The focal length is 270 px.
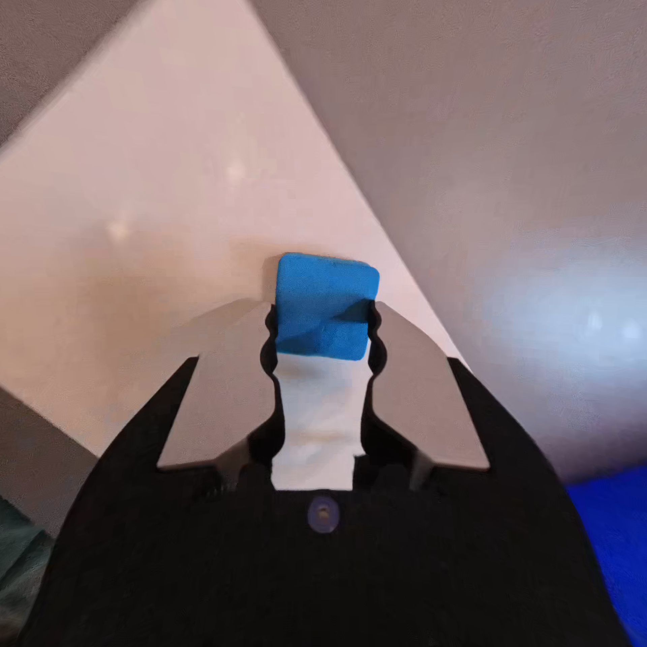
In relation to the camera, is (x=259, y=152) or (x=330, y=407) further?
(x=330, y=407)

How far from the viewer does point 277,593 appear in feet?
0.134

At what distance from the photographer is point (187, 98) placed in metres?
0.123

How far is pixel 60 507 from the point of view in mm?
197

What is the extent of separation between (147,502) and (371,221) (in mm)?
140

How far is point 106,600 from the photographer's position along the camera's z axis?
4.0 centimetres

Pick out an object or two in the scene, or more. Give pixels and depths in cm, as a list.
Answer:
- blue eraser (324, 308): 13.4 cm
- whiteboard (140, 210): 13.7 cm

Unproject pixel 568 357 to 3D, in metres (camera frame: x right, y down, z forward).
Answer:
(0.156, 0.022, 0.173)

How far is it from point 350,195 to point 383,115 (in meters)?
0.037

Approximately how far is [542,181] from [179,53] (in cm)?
18.2

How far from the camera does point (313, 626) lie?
0.038 metres

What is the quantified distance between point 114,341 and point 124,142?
10.4 cm

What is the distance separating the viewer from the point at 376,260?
149 millimetres

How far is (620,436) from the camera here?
0.195 m

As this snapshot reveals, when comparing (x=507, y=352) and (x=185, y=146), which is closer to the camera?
(x=185, y=146)

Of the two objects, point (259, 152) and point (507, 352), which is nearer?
point (259, 152)

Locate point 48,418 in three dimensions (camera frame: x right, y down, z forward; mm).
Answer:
(-175, 60, 173)

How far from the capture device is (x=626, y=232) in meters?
0.150
